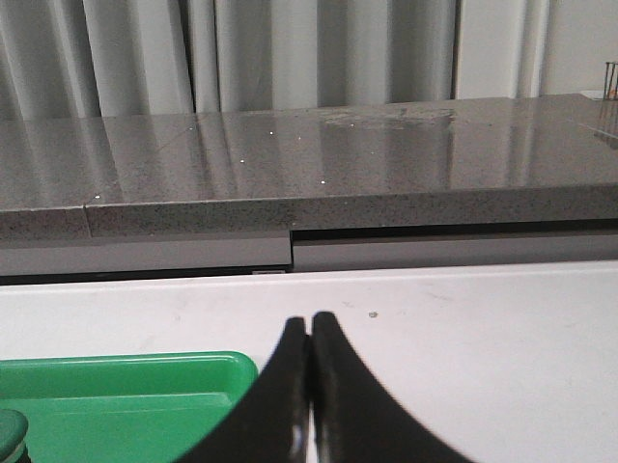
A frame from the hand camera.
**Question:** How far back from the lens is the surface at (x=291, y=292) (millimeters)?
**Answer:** 527 millimeters

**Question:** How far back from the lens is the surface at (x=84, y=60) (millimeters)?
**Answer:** 1124 millimeters

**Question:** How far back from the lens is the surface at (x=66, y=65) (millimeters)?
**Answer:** 1128 millimeters

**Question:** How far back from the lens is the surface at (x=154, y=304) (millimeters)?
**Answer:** 520 millimeters

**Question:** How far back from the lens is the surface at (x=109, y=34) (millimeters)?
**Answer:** 1095 millimeters

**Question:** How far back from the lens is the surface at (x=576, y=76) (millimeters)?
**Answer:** 1035 millimeters

